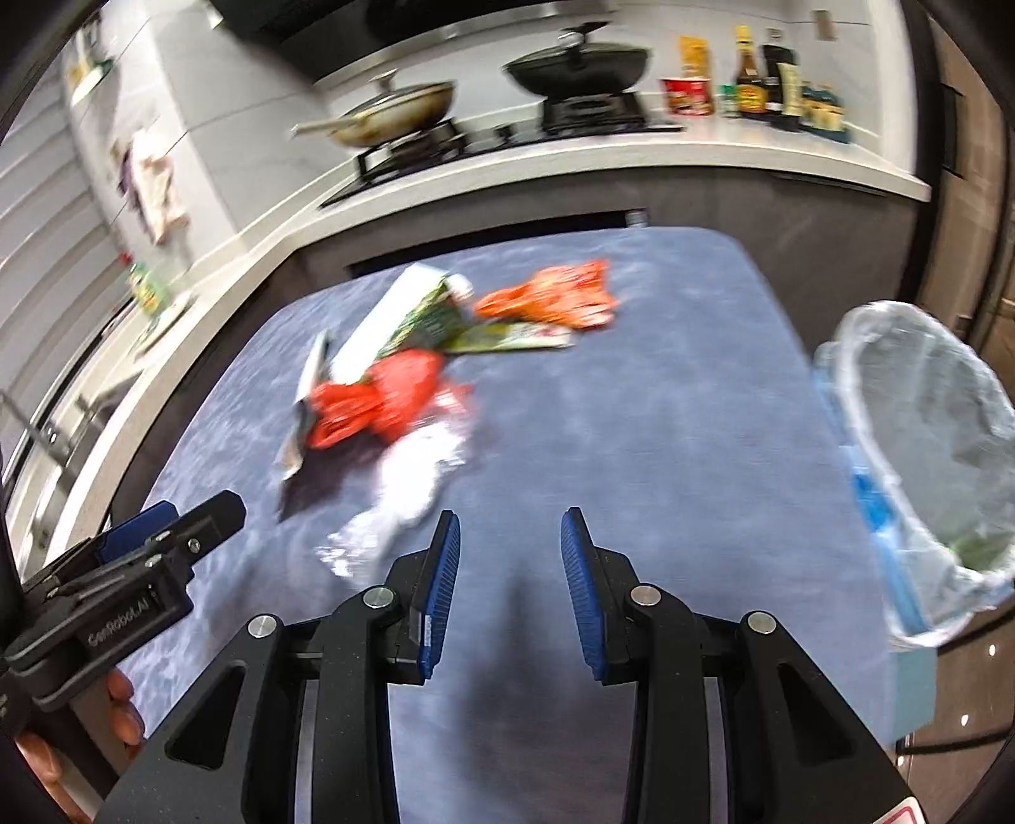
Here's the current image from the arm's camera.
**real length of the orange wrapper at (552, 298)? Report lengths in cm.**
approximately 10.6 cm

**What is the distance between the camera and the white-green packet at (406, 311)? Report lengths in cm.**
approximately 26.2 cm

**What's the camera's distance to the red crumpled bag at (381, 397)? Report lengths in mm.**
approximately 240 mm

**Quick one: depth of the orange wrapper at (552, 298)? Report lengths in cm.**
approximately 28.0 cm

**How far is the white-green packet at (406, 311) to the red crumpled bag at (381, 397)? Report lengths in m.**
approximately 0.067 m

